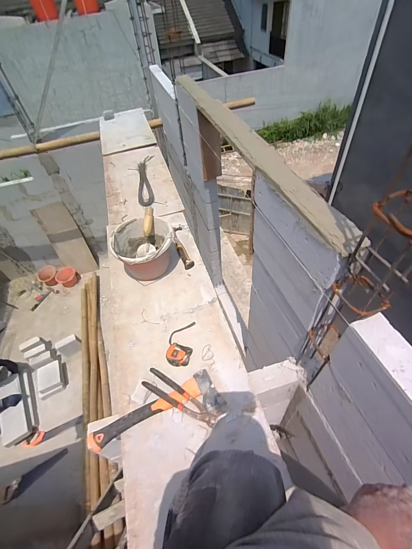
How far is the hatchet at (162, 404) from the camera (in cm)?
70.7
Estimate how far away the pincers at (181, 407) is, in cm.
72.5
